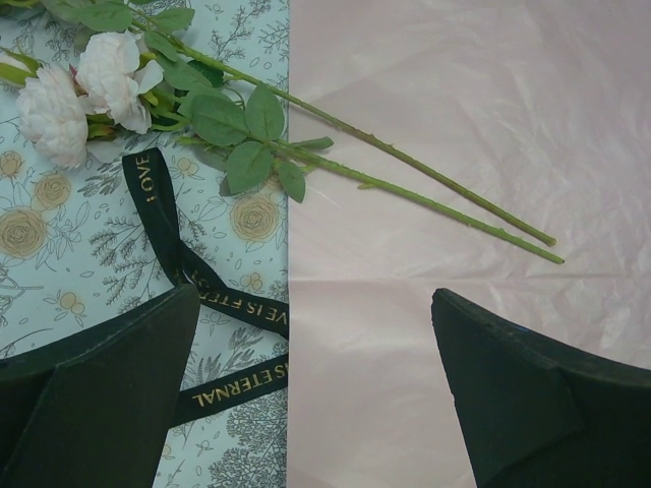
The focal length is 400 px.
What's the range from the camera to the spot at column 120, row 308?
Roughly 30.9 centimetres.
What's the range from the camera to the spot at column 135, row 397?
Roughly 9.9 centimetres.
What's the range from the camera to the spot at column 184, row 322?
Roughly 13.5 centimetres.
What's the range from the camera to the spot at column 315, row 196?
Roughly 32.3 centimetres.
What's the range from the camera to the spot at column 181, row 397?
Roughly 30.4 centimetres.
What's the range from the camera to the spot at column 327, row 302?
Roughly 31.4 centimetres.
